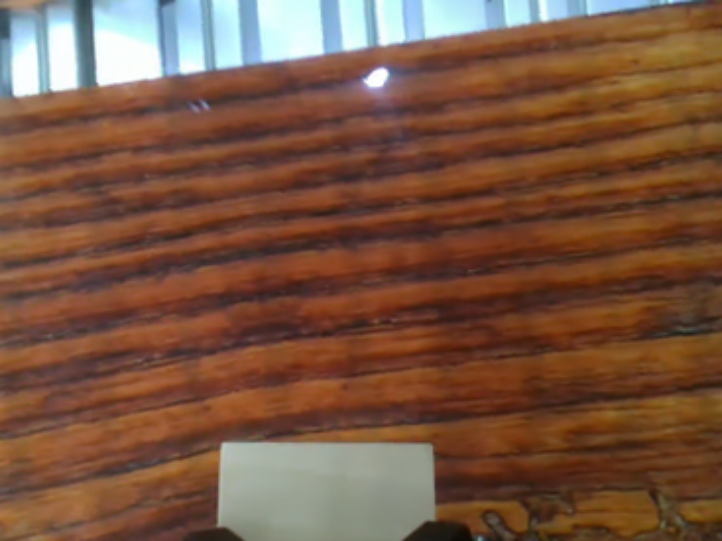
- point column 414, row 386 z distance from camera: 41 cm
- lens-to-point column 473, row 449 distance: 41 cm
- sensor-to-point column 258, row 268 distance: 42 cm
